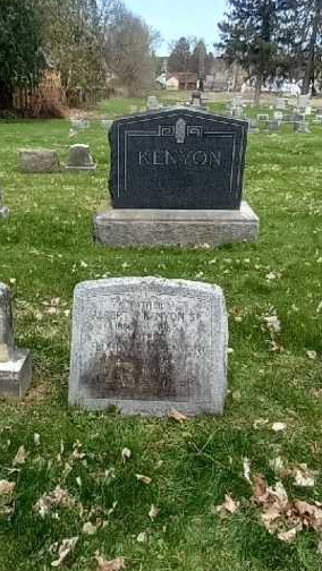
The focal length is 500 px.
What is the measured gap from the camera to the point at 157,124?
675 cm

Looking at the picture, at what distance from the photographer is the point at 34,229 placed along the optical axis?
7172 millimetres

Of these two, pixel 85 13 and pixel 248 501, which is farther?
pixel 85 13

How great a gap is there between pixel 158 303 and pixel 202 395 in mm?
728

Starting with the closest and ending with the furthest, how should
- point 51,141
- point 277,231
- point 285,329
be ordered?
point 285,329
point 277,231
point 51,141

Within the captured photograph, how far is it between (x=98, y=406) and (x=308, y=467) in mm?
1416

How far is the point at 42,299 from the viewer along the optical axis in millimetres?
5112

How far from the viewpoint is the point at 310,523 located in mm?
2713

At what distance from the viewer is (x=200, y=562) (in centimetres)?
250

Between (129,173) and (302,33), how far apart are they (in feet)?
137

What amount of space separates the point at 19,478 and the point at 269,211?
21.7 ft

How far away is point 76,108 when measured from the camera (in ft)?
113

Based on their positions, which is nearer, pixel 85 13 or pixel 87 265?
pixel 87 265

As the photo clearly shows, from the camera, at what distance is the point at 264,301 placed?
5126mm

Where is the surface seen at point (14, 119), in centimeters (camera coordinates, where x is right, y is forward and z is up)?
(-796, 2639, 898)

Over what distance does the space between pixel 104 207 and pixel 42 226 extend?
3.21 feet

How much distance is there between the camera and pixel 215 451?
125 inches

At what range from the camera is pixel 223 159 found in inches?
271

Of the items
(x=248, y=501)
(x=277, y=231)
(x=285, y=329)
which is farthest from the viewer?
(x=277, y=231)

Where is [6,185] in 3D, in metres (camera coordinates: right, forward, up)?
(-3.23, 10.18, 2.09)

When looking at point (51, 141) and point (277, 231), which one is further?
point (51, 141)

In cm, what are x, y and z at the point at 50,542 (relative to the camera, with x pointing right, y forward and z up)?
(-57, 255, -131)

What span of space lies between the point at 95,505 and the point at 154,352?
1.02m
